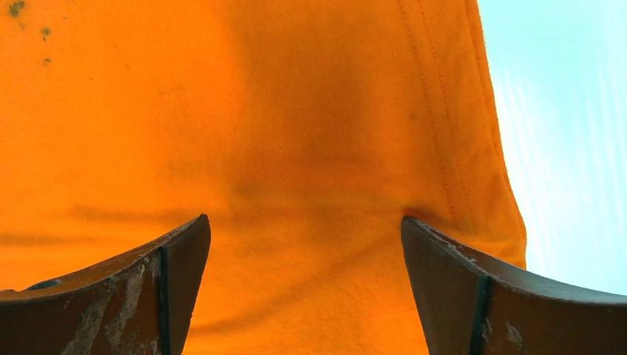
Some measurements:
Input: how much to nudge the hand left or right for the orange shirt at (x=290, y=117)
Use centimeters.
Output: Left 0.7 centimetres.
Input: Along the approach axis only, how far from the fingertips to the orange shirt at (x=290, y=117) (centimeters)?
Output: 4.0 centimetres.
